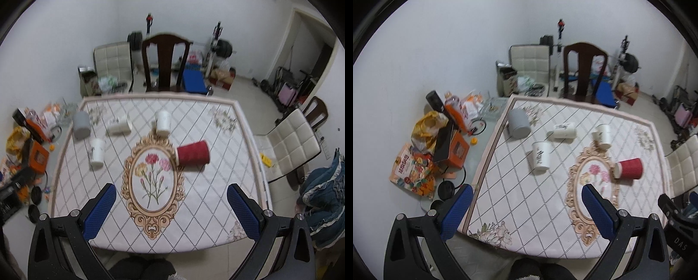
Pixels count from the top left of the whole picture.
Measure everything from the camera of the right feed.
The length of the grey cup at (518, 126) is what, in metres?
My estimate is 0.133m.
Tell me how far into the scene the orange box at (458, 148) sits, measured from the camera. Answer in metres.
I'd say 0.479m.
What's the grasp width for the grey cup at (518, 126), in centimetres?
Just about 8.8cm.
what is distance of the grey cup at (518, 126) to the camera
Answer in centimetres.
Estimated at 50.3cm.
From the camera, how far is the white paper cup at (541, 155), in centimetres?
43.8cm, roughly.
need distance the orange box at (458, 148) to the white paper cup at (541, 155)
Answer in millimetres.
Roughly 320mm in a straight line.
